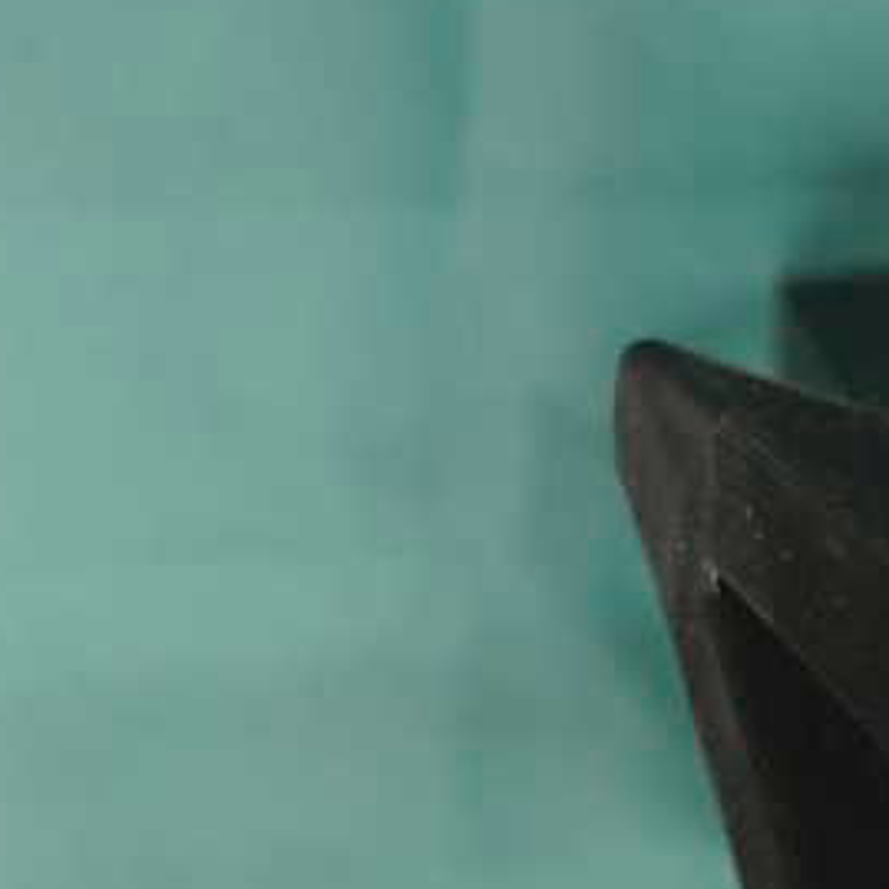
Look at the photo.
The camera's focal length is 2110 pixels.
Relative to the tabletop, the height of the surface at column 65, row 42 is 0mm.
